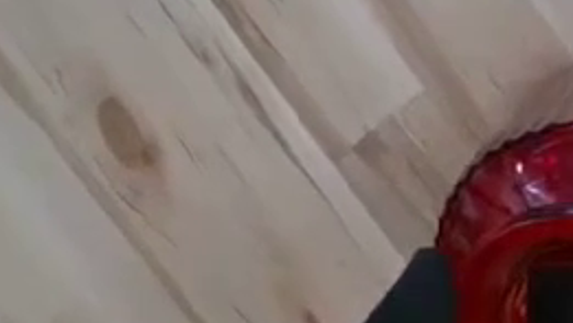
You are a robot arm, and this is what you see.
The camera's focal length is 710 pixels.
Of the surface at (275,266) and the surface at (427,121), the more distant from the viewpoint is the surface at (275,266).
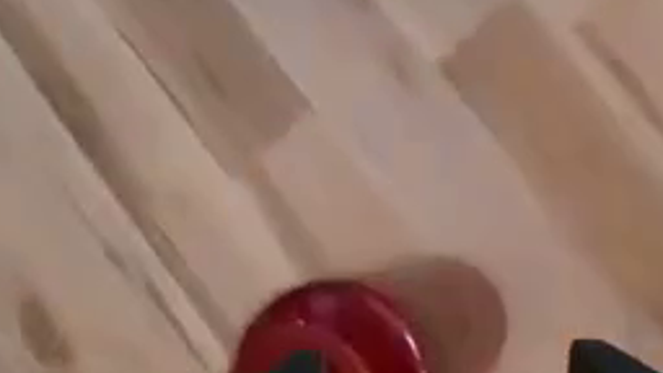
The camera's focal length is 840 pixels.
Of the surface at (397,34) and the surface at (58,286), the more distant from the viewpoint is the surface at (58,286).
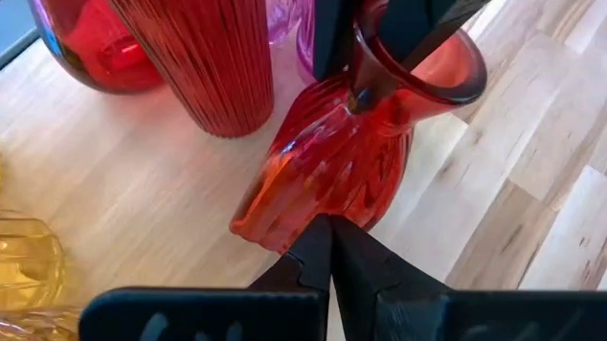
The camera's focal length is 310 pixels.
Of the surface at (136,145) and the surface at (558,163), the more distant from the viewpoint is the surface at (558,163).
